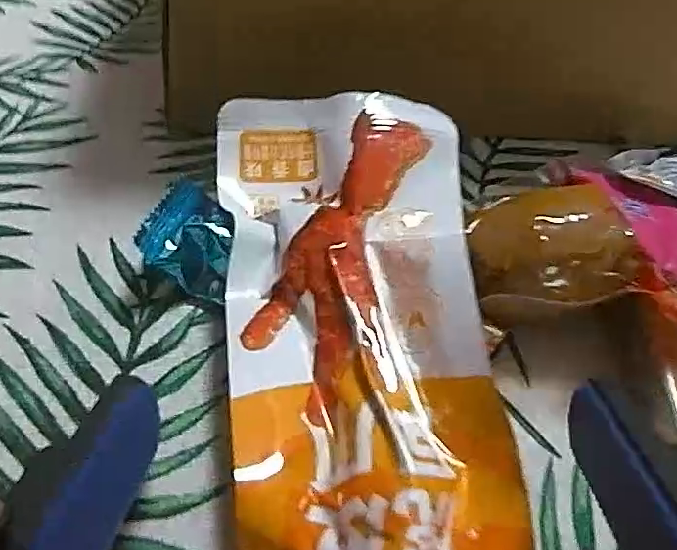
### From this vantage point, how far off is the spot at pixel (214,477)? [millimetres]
132 mm

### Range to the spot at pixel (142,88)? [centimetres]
22.8 cm

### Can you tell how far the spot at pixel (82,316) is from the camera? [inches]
6.1 in

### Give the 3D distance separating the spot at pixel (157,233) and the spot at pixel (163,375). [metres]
0.037 m

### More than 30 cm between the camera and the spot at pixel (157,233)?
no

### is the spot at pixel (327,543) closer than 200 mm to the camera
yes

